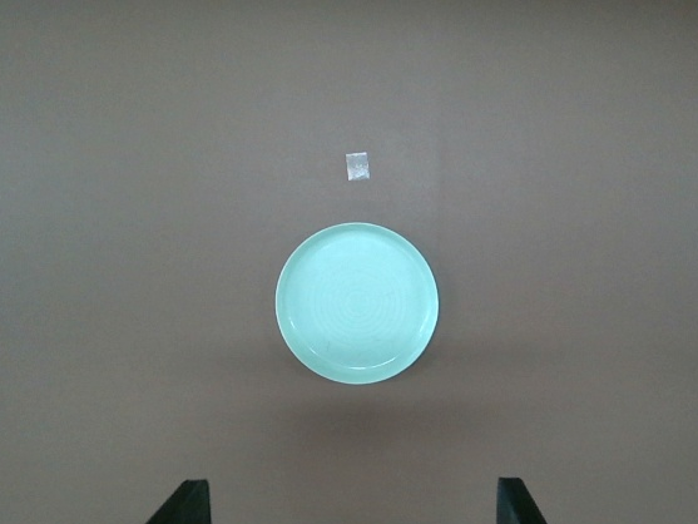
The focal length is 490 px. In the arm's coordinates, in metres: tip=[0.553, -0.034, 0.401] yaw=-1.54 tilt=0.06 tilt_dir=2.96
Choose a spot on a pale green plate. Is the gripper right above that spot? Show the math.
Pale green plate: pixel (357, 303)
Spot straight below the gripper: (380, 307)
Gap right in the image ~ -0.027 m
Gap up in the image ~ 0.004 m
Image right, in the arm's axes = (cos(yaw), sin(yaw)) = (cos(-1.54), sin(-1.54)) = (0.031, -1.000)
Image up, in the arm's axes = (-sin(yaw), cos(yaw)) = (1.000, 0.031)
Move = gap right * image right + gap up * image up = -0.027 * (0.031, -1.000) + 0.004 * (1.000, 0.031) = (0.003, 0.027) m
Goal = tip + move = (0.553, -0.034) + (0.003, 0.027) = (0.556, -0.007) m
Length of the move = sqrt(0.003**2 + 0.027**2) = 0.027 m
Lined up (within 0.02 m)? 0.027 >= 0.02, so no
